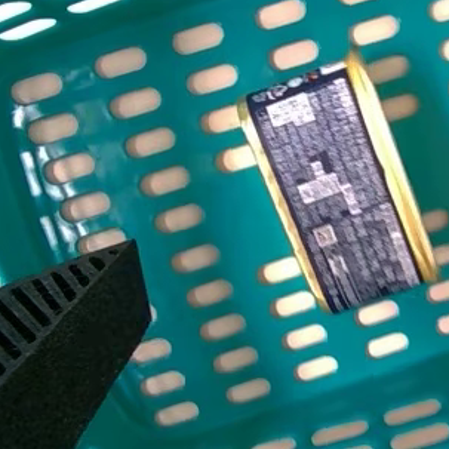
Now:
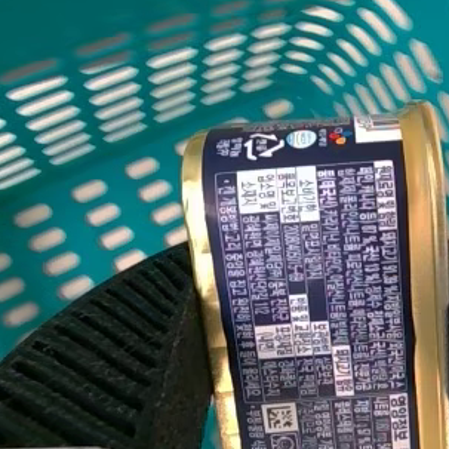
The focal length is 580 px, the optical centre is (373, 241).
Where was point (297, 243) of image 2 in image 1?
moved
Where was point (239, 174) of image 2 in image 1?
moved
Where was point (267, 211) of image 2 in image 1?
moved
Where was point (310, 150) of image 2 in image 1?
moved
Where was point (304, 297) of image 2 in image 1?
moved
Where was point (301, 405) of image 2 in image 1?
moved
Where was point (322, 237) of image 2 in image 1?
moved
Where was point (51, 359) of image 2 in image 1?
on the gripper
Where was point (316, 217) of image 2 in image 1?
moved
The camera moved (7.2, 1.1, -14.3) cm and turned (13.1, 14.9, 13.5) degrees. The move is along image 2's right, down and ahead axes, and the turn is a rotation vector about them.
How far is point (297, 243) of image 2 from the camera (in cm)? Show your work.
Match in image 1: it moved, so can't triangulate
Estimated depth ≈ 11.0 cm
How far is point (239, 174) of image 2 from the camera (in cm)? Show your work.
Match in image 1: it moved, so can't triangulate
Estimated depth ≈ 10.7 cm
